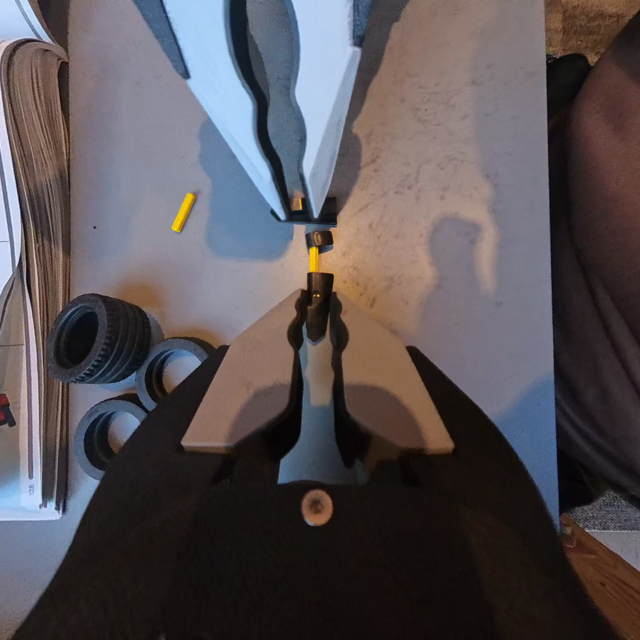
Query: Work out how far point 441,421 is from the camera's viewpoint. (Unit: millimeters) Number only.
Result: 70
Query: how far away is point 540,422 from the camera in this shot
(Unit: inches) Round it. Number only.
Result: 6
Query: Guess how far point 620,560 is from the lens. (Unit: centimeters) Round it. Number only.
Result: 58
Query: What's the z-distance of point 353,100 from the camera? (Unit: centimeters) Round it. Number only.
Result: 16
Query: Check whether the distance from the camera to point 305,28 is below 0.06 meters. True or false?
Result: False
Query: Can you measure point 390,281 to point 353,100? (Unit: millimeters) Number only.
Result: 112
